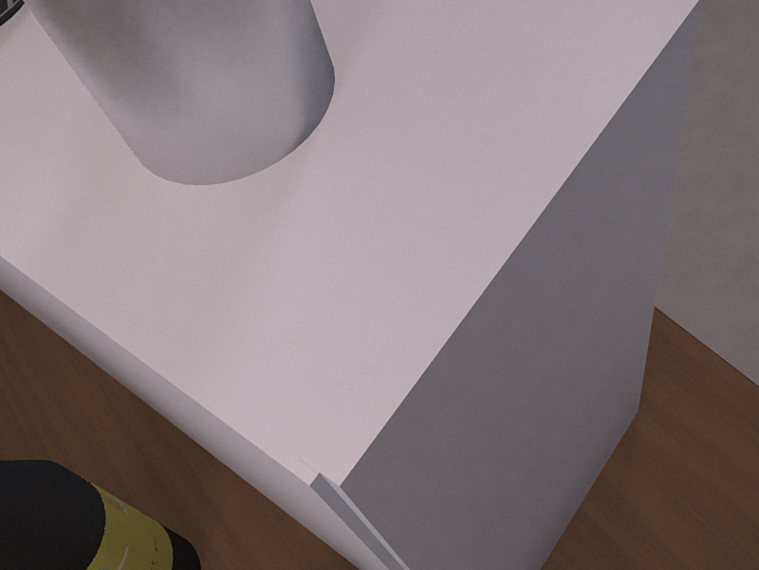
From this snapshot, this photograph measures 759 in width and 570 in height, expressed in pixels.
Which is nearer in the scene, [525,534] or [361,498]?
[361,498]

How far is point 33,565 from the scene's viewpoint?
0.343 metres

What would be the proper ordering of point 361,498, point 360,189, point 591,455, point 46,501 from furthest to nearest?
point 591,455 → point 46,501 → point 360,189 → point 361,498

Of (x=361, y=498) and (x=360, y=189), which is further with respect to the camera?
(x=360, y=189)

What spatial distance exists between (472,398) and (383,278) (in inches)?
1.74

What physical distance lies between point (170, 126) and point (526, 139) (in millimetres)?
93

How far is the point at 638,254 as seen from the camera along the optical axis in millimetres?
292

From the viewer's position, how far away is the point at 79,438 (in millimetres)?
543

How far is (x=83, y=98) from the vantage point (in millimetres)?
254

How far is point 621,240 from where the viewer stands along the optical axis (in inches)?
10.37

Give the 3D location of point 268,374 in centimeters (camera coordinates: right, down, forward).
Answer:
(-2.6, 2.1, 18.4)

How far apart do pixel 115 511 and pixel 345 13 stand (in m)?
0.276

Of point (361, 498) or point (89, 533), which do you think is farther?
point (89, 533)

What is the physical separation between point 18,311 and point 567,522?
44.5cm

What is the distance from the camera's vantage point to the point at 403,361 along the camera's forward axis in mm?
178

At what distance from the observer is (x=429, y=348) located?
0.178 meters

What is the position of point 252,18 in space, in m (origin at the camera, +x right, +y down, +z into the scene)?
(-0.030, -0.064, 0.186)

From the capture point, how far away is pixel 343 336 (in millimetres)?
185

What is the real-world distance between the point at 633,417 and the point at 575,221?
283 millimetres

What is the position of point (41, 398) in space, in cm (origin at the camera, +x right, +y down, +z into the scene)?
(-24.7, 8.3, 56.8)

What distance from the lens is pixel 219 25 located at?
18.1cm

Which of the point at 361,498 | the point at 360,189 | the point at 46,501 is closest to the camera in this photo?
the point at 361,498

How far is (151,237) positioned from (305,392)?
0.227 feet
